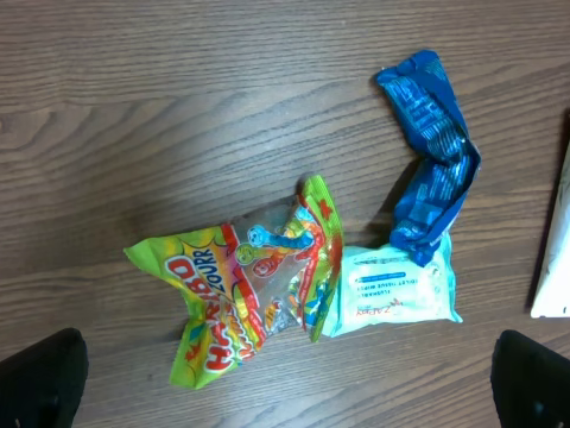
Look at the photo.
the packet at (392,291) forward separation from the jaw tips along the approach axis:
20 cm
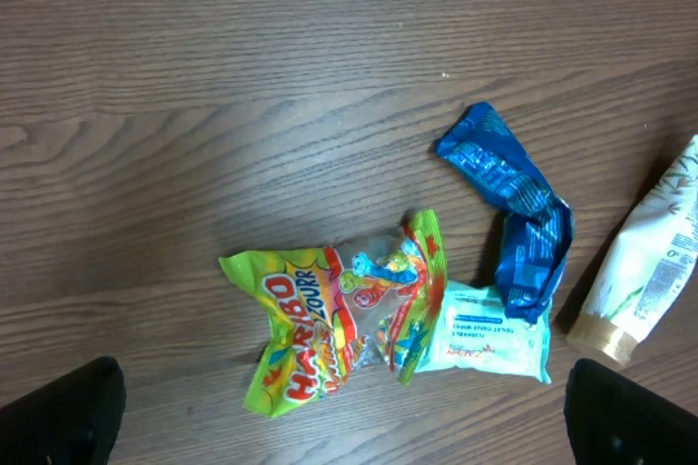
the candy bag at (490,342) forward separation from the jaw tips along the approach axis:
20 cm
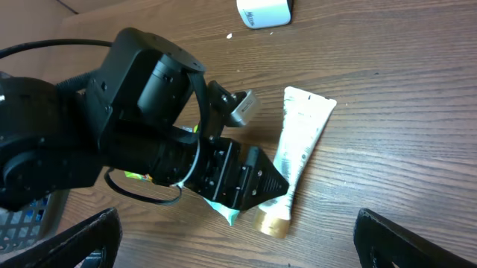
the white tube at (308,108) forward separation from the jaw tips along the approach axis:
26 cm
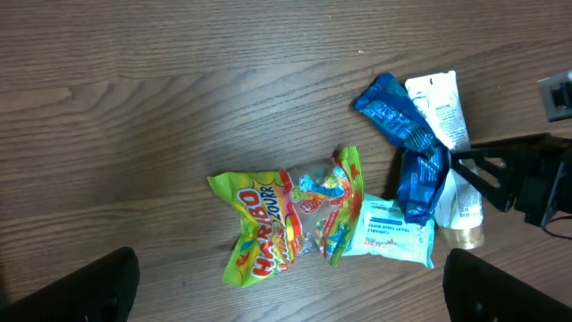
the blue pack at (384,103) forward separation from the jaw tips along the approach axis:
25 cm
